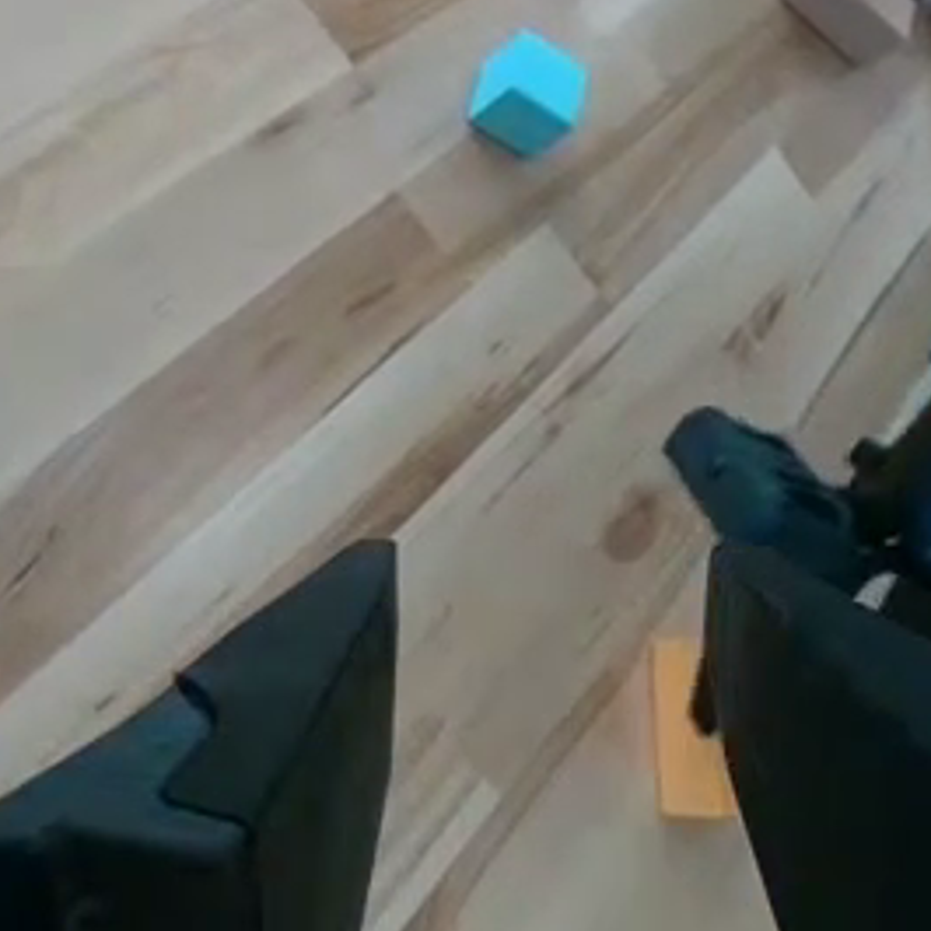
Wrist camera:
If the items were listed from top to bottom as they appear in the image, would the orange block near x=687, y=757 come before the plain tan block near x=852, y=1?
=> no
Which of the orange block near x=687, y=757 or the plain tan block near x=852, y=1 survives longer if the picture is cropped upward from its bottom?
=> the plain tan block
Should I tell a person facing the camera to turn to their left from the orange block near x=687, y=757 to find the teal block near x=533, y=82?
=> no
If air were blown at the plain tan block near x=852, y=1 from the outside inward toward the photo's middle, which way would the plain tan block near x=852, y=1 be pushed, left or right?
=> left
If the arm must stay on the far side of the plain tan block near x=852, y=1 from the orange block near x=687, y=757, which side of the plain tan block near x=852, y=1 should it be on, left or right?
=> right
